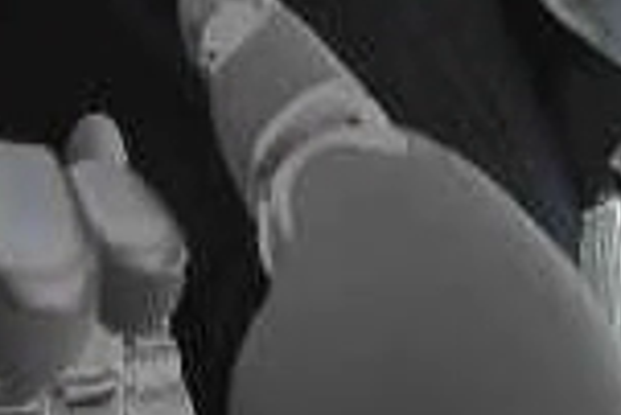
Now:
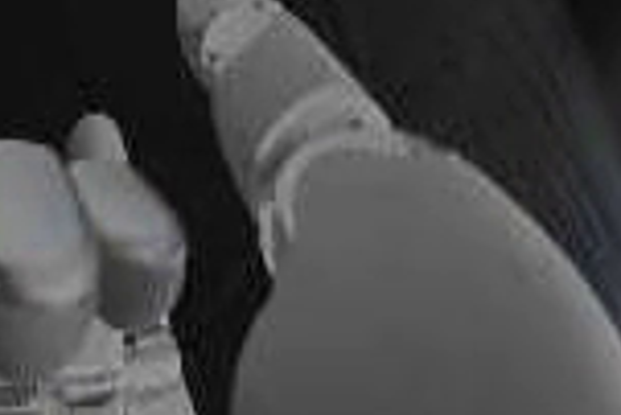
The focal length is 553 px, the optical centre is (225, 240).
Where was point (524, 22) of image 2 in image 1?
[465, 49]
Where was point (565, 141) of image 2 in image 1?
[505, 166]
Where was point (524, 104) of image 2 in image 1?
[464, 131]
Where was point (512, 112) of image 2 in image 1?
[451, 139]
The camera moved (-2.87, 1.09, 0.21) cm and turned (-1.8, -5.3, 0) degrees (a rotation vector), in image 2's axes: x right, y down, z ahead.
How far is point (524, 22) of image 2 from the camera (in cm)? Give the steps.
Match in image 1: (465, 49)
Lens distortion: too large to triangulate
Depth by eye ≈ 187.3 cm
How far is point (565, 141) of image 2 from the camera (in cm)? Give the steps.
Match in image 1: (505, 166)
Lens distortion: too large to triangulate
Depth by eye ≈ 186.7 cm
